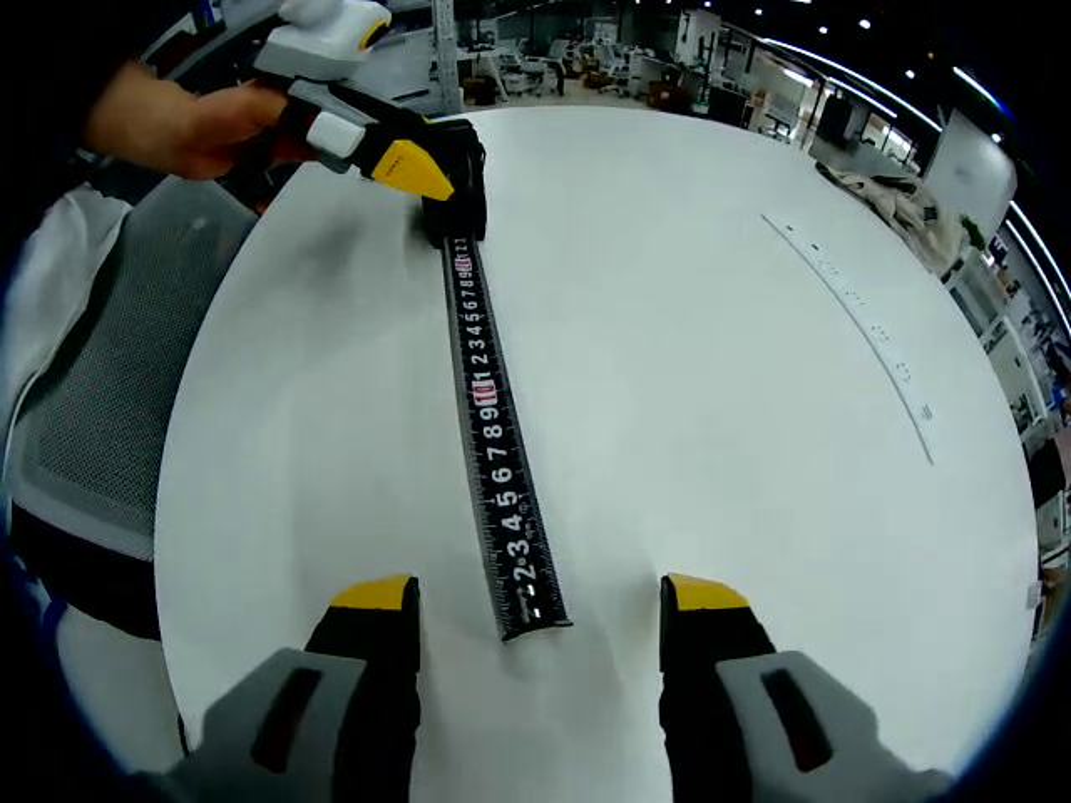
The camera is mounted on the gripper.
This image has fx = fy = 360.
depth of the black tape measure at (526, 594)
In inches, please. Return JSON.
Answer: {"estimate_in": 4.5}
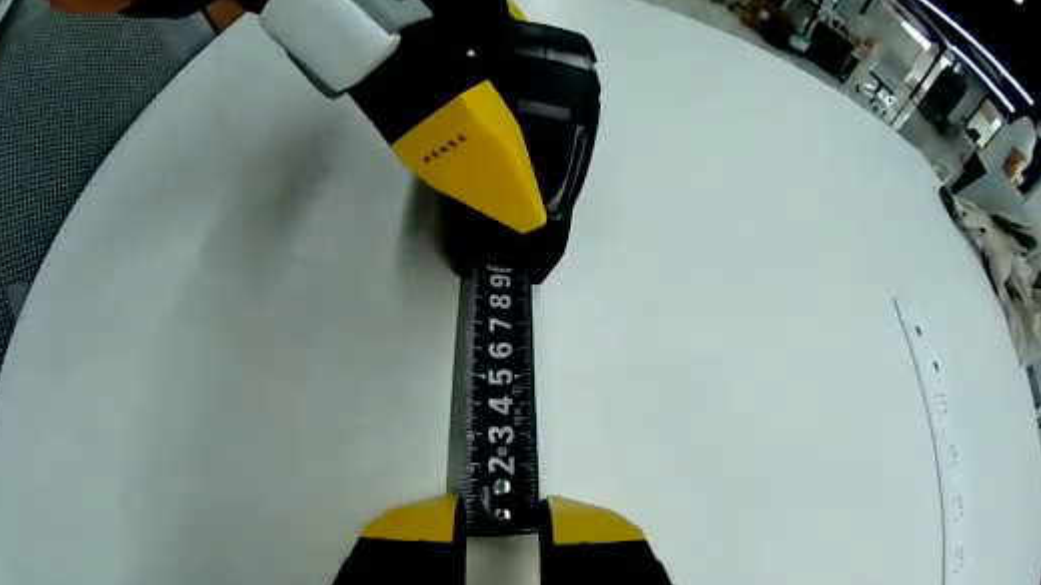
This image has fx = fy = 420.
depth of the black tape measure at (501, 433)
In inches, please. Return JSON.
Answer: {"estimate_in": 5.0}
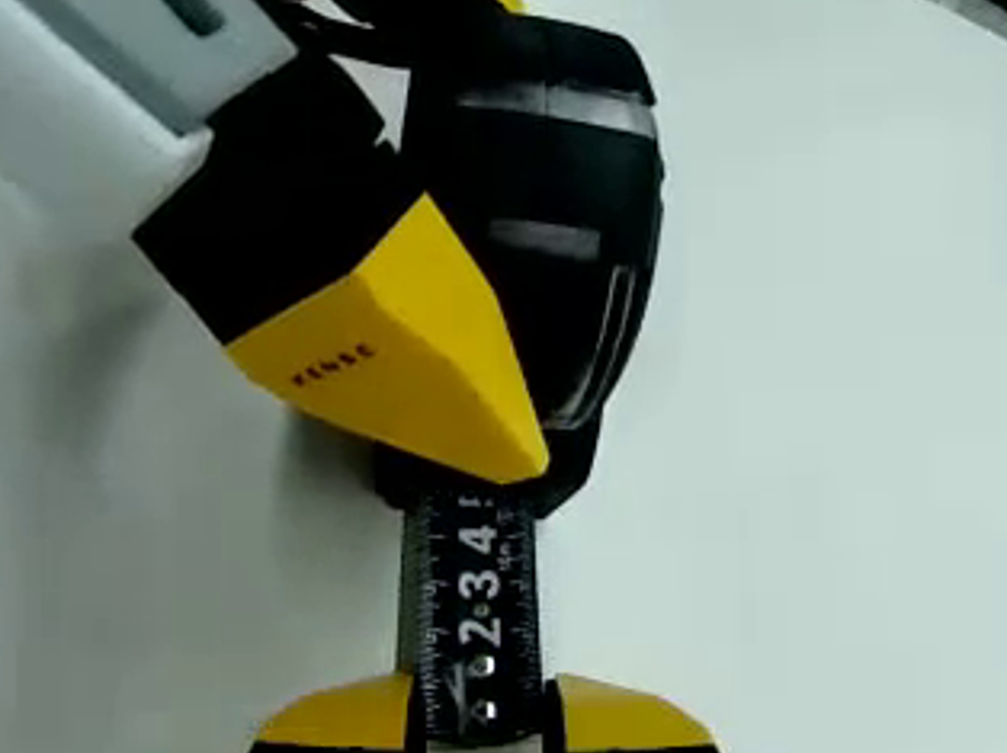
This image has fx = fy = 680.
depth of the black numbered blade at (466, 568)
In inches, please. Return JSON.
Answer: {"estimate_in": 4.9}
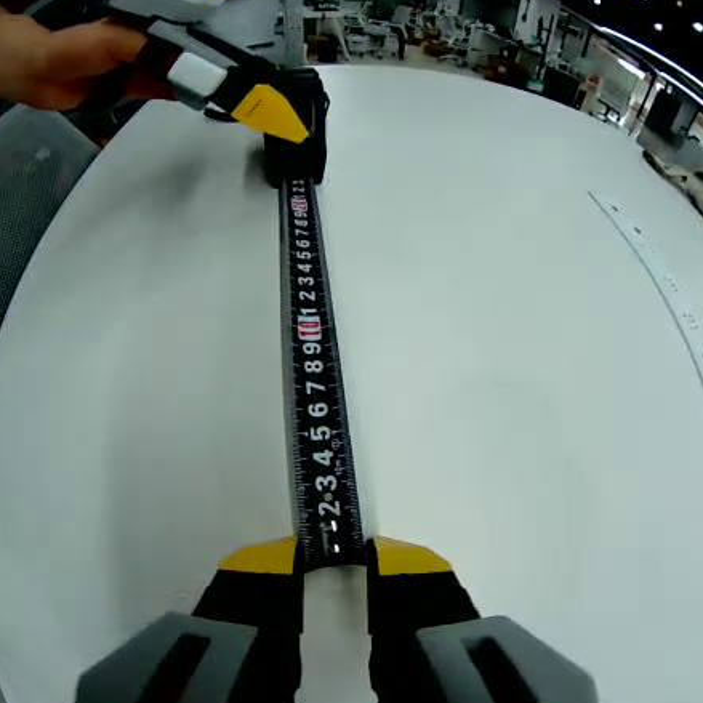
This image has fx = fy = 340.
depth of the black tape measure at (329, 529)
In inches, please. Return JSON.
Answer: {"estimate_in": 4.5}
